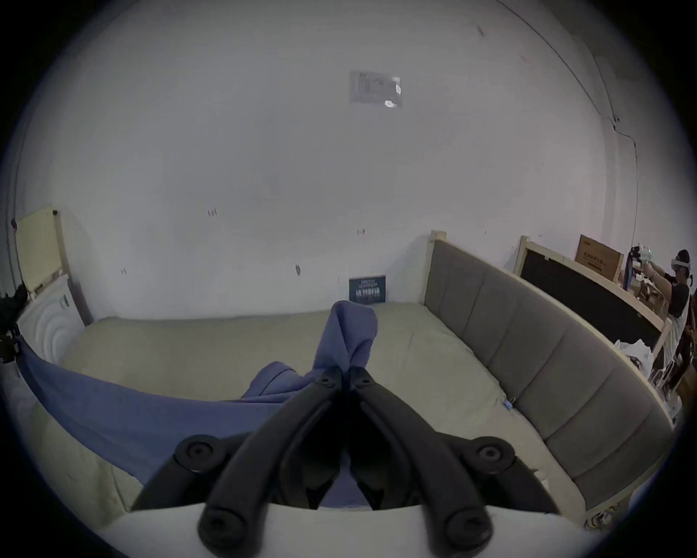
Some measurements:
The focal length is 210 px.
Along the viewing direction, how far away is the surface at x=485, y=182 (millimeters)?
848 mm
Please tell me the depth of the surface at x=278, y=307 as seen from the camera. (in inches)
35.3 in
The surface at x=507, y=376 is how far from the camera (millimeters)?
423 mm
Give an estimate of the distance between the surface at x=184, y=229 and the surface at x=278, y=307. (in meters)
0.545 m
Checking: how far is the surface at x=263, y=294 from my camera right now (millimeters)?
859 mm
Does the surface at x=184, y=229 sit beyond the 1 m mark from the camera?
No
